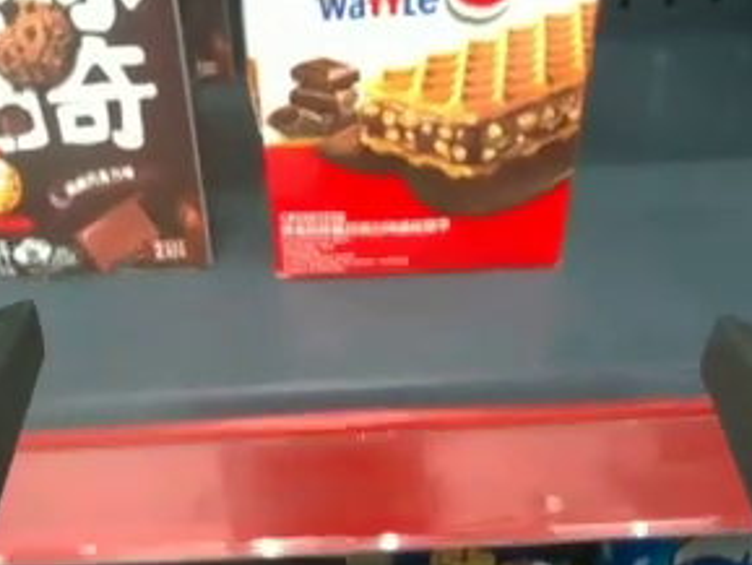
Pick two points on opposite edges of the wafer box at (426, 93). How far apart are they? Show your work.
Physical span ≈ 10.0 cm
Endpoints: (251, 93), (586, 93)
Span in the image = 586 − 251 = 335 px
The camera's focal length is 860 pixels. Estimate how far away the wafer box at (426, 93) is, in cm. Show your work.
Distance from the camera = focal length × physical span ÷ span in the image = 860 × 10.0 ÷ 335 = 25.7 cm
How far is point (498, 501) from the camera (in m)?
0.247
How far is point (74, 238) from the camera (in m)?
0.293
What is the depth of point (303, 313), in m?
0.280
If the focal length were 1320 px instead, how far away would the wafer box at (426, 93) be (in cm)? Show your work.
Distance from the camera = focal length × physical span ÷ span in the image = 1320 × 10.0 ÷ 335 = 39.4 cm
